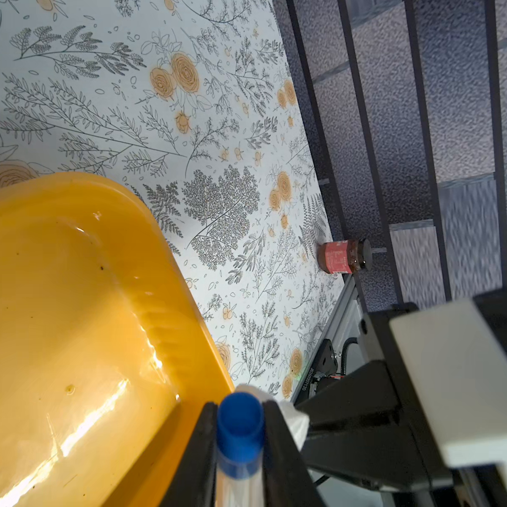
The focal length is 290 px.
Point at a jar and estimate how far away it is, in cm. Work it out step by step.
Position in the image: (340, 256)
Edges: (342, 241), (346, 272)
Size in pixels = √((346 - 342)² + (272 - 241)²) = 31 px
Physical size ≈ 5.3 cm
Distance = focal length × physical size / size in pixels = 290 × 5.3 / 31 = 49.6 cm
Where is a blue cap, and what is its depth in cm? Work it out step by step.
Position in the image: (241, 434)
Edges: (217, 427), (263, 427)
Size in pixels = 263 - 217 = 46 px
Physical size ≈ 1.3 cm
Distance = focal length × physical size / size in pixels = 290 × 1.3 / 46 = 8.2 cm
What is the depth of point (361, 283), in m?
0.69
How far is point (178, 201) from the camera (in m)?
0.29
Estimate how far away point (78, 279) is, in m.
0.21
